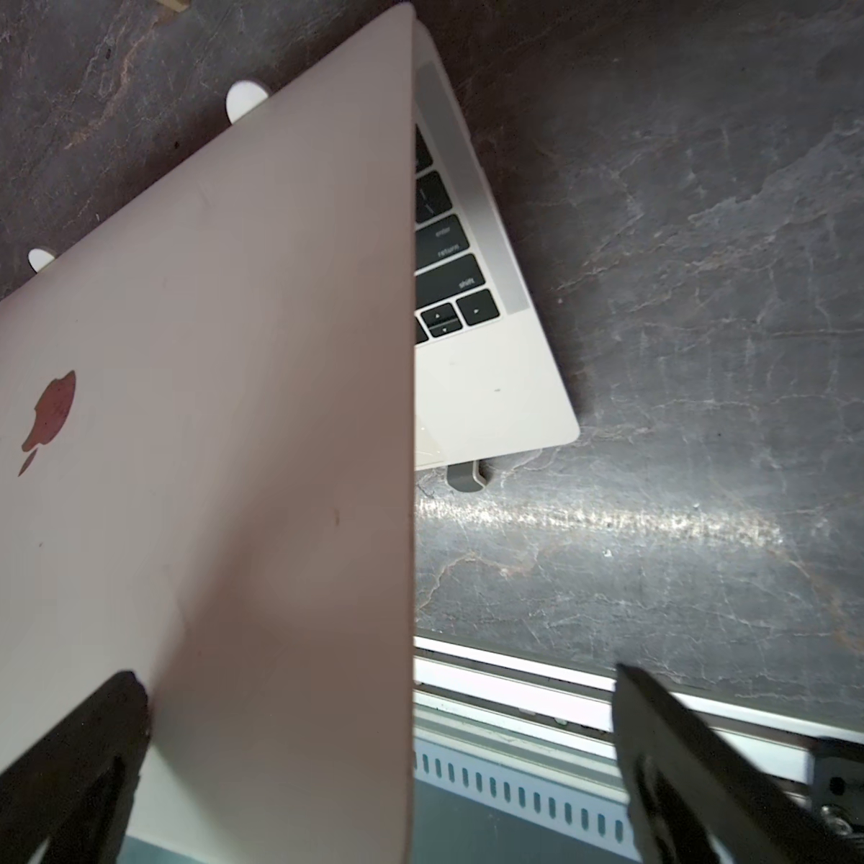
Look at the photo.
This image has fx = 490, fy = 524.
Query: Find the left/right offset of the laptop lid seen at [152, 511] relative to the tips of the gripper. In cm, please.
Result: Estimate: 6 centimeters to the left.
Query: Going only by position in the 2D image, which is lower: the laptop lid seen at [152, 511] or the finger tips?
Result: In the 2D image, the finger tips appear lower than the laptop lid seen at [152, 511].
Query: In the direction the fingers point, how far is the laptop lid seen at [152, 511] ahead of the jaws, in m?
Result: Roughly 0.04 meters.
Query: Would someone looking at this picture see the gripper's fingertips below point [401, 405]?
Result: Yes.
